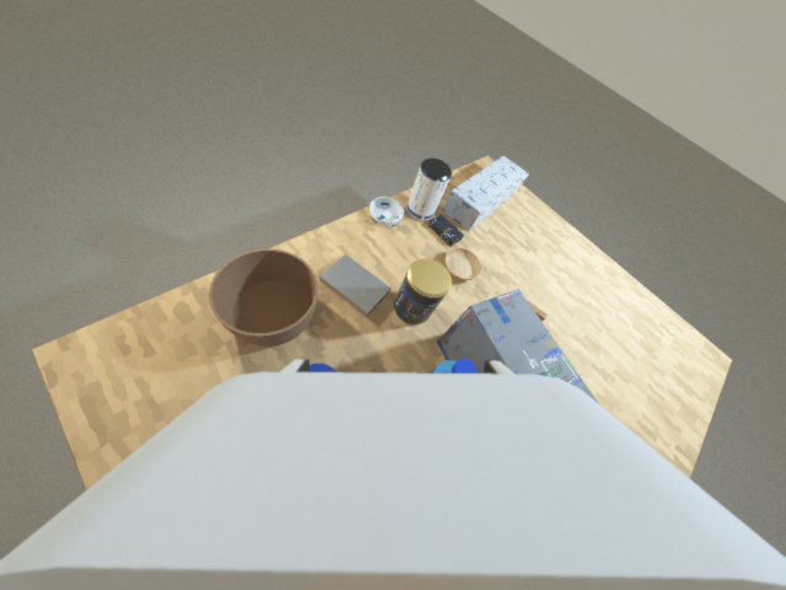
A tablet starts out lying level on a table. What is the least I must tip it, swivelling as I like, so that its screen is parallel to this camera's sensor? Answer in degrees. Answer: 32 deg.
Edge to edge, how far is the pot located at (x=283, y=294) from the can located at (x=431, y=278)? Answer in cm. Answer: 13.6 centimetres.
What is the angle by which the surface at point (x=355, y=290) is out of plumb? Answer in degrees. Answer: 90 deg.
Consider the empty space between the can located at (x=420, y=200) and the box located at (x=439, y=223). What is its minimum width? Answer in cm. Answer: 1.0 centimetres.
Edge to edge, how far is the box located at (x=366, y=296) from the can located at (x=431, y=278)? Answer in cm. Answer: 1.5 centimetres.
